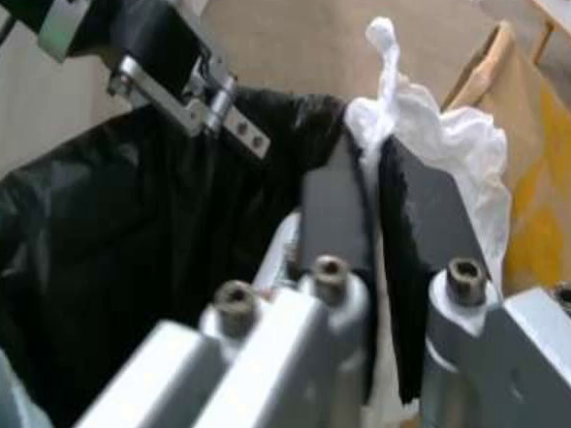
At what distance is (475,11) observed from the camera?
212.2 cm

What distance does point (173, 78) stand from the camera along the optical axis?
0.216 meters

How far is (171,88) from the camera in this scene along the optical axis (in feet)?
0.715

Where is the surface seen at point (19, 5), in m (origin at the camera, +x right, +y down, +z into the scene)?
(-0.115, -0.068, 0.210)

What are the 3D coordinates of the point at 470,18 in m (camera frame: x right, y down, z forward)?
(0.837, -0.663, 2.022)

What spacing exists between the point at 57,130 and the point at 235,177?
0.467 meters

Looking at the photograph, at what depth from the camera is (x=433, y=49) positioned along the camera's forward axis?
162.4 centimetres

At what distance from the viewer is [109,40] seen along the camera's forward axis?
220 millimetres

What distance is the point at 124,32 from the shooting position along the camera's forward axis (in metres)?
0.206

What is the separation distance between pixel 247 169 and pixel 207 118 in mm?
38

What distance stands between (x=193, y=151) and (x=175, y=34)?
5.9 centimetres

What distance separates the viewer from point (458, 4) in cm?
212.8

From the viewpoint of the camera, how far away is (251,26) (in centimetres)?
138.6

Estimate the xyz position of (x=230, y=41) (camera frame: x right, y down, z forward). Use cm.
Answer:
(-14.9, -35.4, 127.8)

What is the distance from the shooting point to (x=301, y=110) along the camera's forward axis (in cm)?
27.1

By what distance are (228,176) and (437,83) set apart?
1286mm
